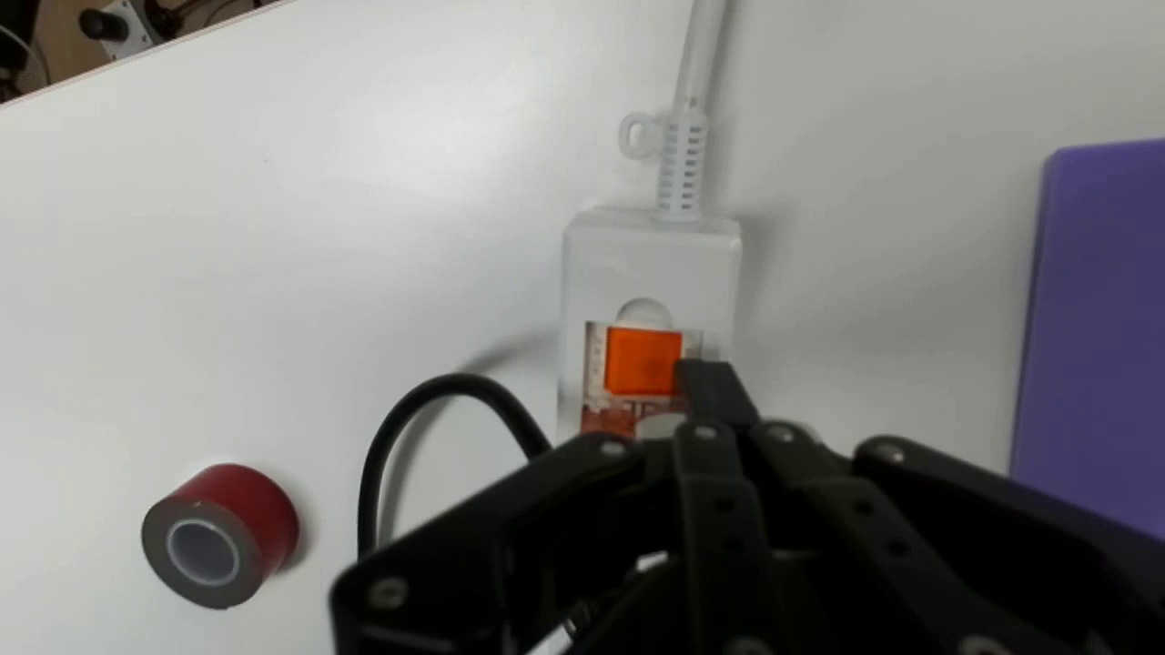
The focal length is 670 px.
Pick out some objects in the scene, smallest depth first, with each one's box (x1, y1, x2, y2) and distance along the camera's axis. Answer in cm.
- white power strip: [558, 209, 741, 438]; 17.9 cm
- purple rectangular board: [1011, 140, 1165, 539]; 21.4 cm
- red tape roll: [141, 464, 299, 609]; 25.0 cm

